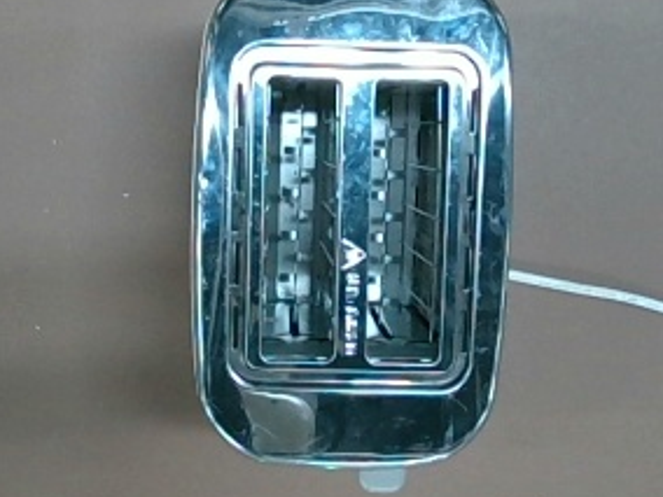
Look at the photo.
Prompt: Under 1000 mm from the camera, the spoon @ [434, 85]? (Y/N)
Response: no spoon visible

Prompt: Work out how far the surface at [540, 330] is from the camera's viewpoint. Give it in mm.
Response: 642

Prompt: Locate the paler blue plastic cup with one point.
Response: not in view

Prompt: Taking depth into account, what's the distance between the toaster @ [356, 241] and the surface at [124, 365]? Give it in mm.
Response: 251

